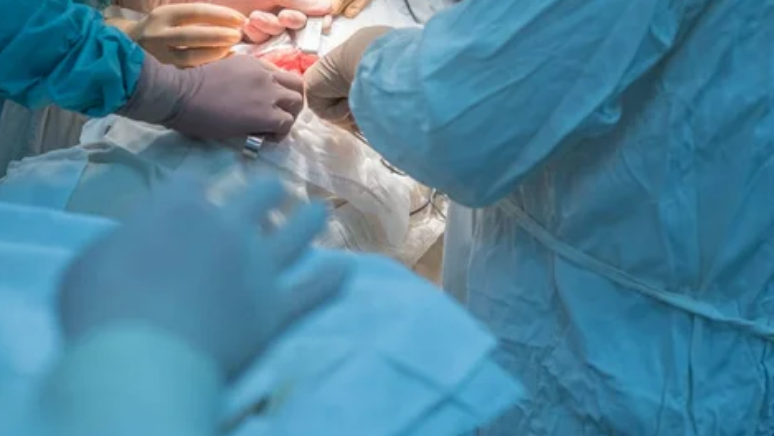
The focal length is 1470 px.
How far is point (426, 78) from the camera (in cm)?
116.0
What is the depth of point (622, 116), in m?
1.150
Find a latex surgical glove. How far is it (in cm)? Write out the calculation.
Pixel: (202, 273)
Endpoints: (60, 289), (340, 263)
Size in the image = sqrt((340 - 60)^2 + (289 - 263)^2) = 281 px
Physical size ≈ 16.0 cm
Depth = focal length * physical size / size in the image = 1470 * 16.0 / 281 = 83.7 cm
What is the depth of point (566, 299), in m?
1.215
